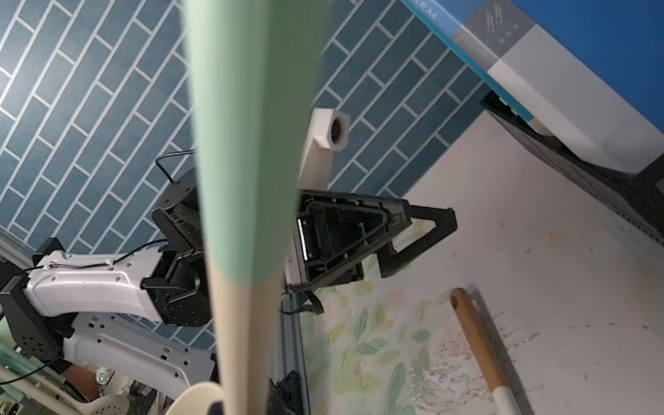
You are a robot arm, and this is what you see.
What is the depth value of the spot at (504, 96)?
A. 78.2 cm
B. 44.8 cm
B. 44.8 cm
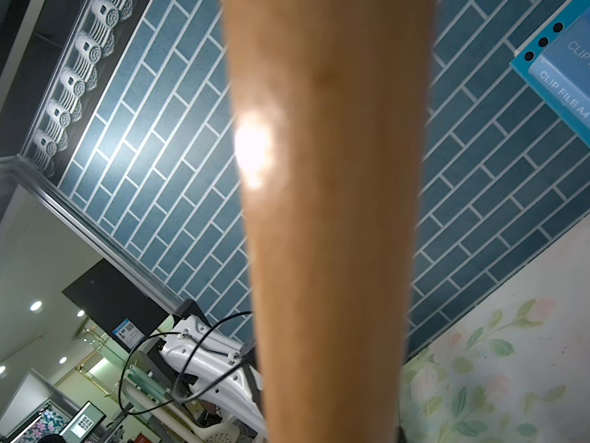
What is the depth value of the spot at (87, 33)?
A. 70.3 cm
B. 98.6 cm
A. 70.3 cm
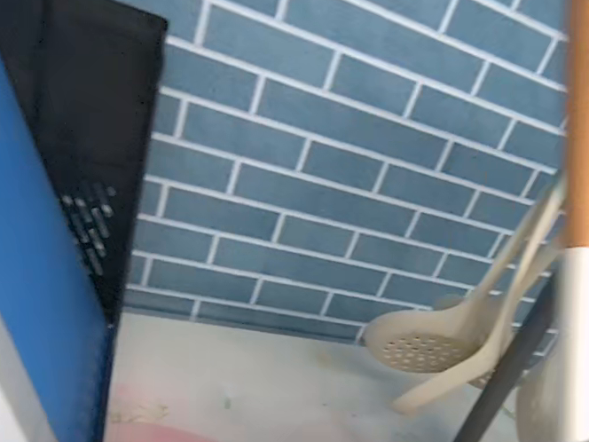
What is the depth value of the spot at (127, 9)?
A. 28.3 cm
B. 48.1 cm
B. 48.1 cm
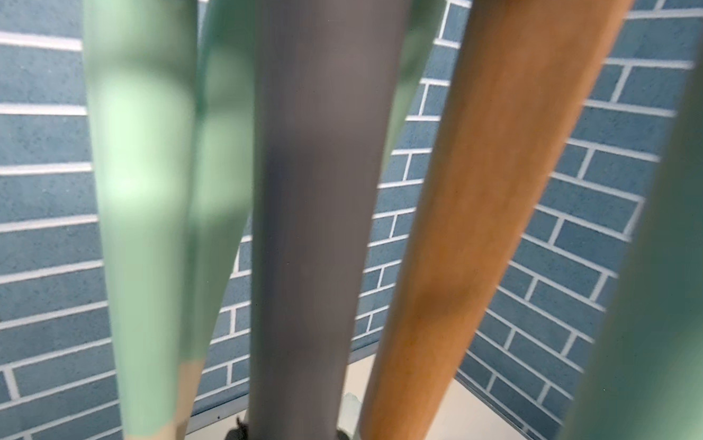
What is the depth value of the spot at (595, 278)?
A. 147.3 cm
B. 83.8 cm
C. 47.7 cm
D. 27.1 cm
C. 47.7 cm
